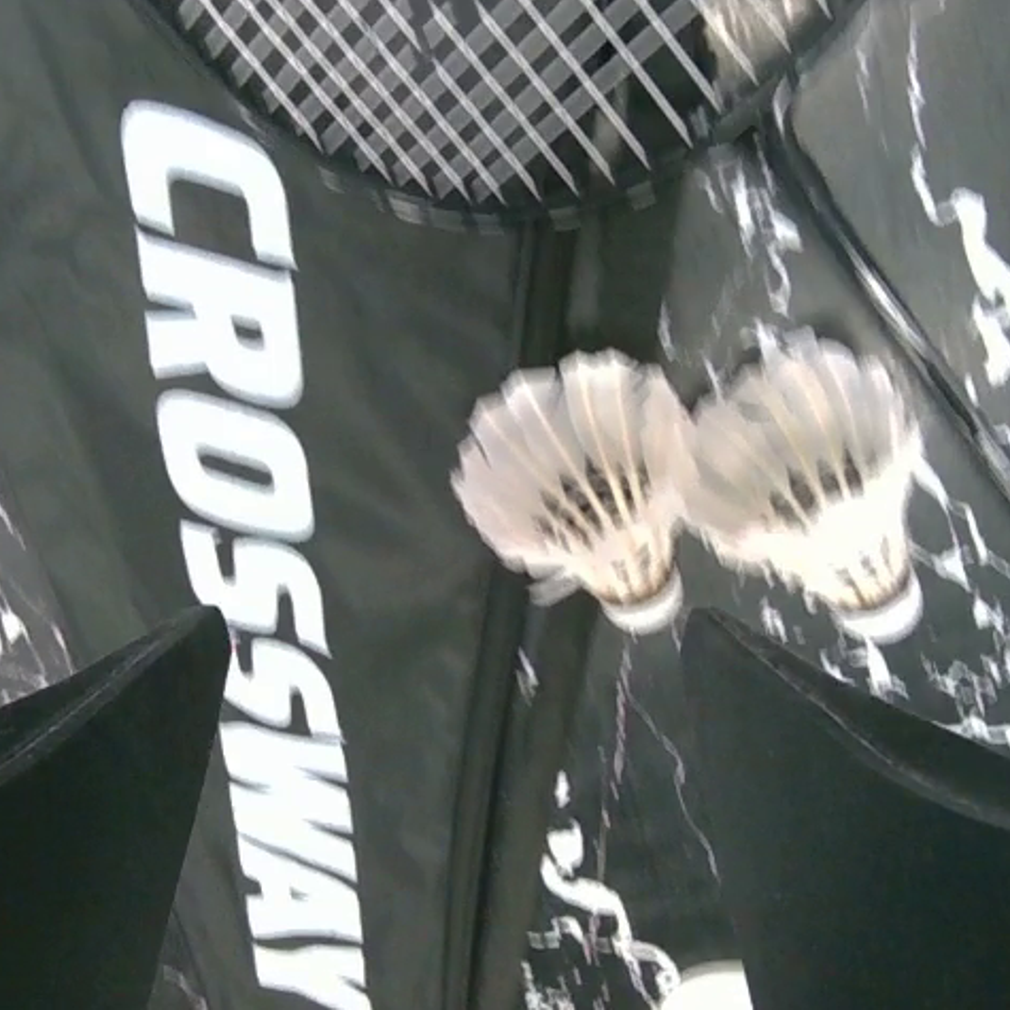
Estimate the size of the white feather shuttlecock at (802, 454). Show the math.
Physical size ~ 7.2 cm
Edges: (802, 337), (802, 587)
Apparent size = 587 - 337 = 250 px
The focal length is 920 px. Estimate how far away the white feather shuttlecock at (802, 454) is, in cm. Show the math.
Distance from the camera = focal length * physical size / apparent size = 920 * 7.2 / 250 = 26.5 cm
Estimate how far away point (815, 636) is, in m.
0.302
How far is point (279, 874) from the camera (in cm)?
37.9
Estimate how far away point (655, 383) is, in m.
0.246
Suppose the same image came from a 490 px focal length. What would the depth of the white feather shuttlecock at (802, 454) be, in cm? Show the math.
Distance from the camera = focal length * physical size / apparent size = 490 * 7.2 / 250 = 14.1 cm
